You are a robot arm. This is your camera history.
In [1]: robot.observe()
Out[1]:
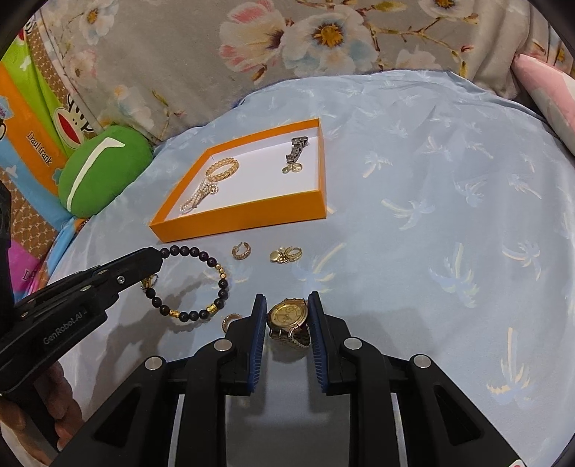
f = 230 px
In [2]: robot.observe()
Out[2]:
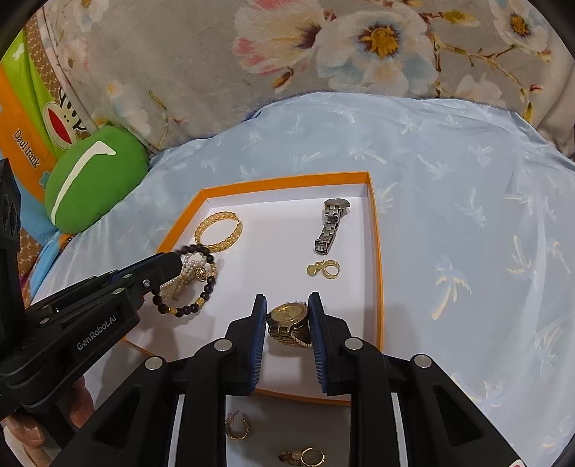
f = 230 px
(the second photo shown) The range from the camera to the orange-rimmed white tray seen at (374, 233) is 171 millimetres.
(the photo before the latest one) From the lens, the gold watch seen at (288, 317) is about 115 millimetres away.
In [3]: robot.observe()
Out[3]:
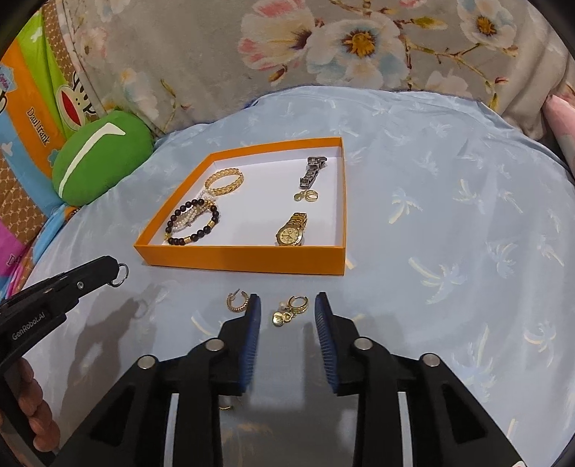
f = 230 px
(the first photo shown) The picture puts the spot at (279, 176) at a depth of 289 millimetres.
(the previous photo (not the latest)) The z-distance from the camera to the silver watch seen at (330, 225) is 209 millimetres.
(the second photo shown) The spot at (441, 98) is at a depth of 314 millimetres.
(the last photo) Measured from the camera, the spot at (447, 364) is 101 millimetres away.
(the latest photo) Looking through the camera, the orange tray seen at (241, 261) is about 179 millimetres away.
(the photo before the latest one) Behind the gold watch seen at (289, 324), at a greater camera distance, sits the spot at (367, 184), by 112 millimetres.
